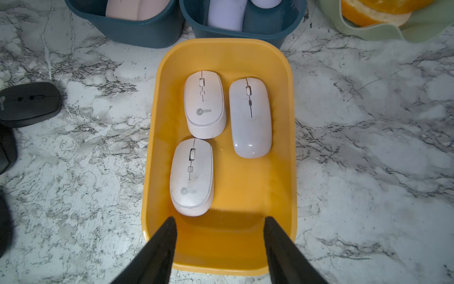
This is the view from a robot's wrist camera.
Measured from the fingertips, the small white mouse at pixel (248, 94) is 165 millimetres away.
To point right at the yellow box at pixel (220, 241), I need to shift 3 millimetres to the left and 116 millimetres down.
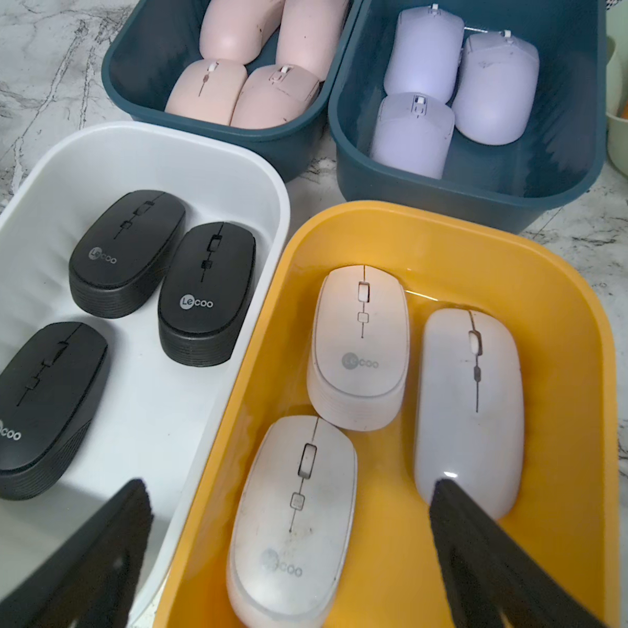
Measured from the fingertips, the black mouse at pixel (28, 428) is 178 millimetres away.
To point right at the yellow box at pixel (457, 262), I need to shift 96 millimetres to the right and 16 millimetres up.
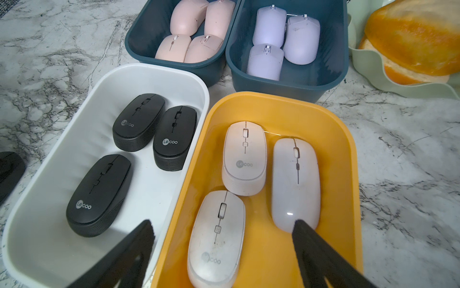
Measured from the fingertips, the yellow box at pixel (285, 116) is 164 millimetres away.
